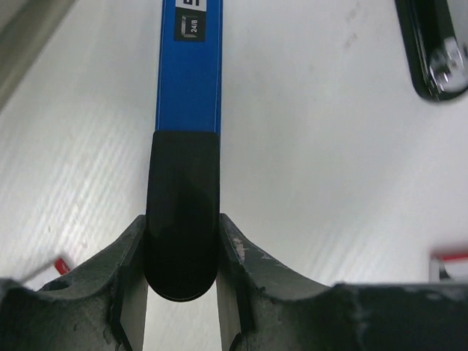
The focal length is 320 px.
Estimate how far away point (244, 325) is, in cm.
7.7
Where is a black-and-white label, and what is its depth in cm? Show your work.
Pixel: (187, 33)
Opposite edges: (176, 19), (205, 21)
Size in the image = √((205 − 176)² + (21 − 19)²) = 29 px
True size ≈ 1.2 cm
Depth = focal length × true size / size in the image = 320 × 1.2 / 29 = 13.2 cm
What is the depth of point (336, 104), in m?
0.190
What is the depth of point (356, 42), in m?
0.187
